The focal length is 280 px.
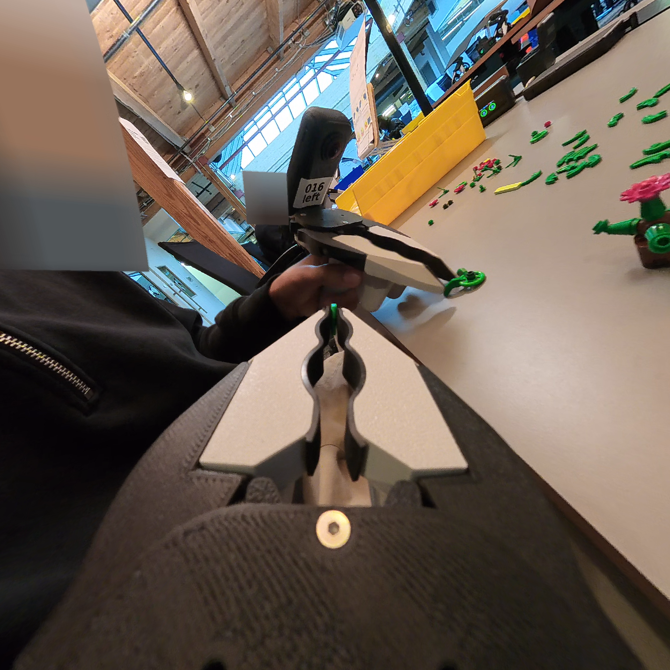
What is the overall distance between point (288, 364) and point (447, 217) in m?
0.362

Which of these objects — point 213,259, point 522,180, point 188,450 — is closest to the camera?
point 188,450

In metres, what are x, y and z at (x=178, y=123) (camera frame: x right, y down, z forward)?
(-2.725, -3.691, 4.894)

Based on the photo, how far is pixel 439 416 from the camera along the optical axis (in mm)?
76

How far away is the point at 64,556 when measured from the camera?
0.496 feet

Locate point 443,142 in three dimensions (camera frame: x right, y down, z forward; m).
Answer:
(0.207, -0.367, 0.536)

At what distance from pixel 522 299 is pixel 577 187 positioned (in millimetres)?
129

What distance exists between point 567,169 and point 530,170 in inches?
2.58

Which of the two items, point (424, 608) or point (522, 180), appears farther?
point (522, 180)

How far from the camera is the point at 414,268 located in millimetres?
219

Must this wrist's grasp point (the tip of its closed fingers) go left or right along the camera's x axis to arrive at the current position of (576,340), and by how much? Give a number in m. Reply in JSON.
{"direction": "right", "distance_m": 0.110}

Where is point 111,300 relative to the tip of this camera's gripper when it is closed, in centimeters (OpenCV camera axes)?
(-22.1, -1.9, 12.6)

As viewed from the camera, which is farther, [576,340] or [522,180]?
[522,180]

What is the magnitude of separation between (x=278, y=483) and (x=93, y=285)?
310mm

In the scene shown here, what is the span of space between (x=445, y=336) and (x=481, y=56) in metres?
2.834

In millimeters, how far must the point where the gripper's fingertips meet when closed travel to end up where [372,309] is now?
114

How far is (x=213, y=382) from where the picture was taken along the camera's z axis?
0.921 ft

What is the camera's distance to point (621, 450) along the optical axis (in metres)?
0.091

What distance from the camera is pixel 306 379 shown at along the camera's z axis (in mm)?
88

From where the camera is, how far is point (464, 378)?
15.6cm

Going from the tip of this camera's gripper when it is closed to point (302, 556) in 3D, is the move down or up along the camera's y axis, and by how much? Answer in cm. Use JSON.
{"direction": "down", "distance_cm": 5.1}

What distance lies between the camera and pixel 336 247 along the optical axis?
0.754 feet

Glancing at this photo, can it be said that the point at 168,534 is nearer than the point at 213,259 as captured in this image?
Yes

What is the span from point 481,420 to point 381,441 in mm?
29

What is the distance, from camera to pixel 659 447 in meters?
0.086

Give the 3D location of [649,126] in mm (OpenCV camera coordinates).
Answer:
(238, -158, 213)

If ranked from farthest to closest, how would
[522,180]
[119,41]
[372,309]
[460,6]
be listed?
1. [460,6]
2. [119,41]
3. [522,180]
4. [372,309]
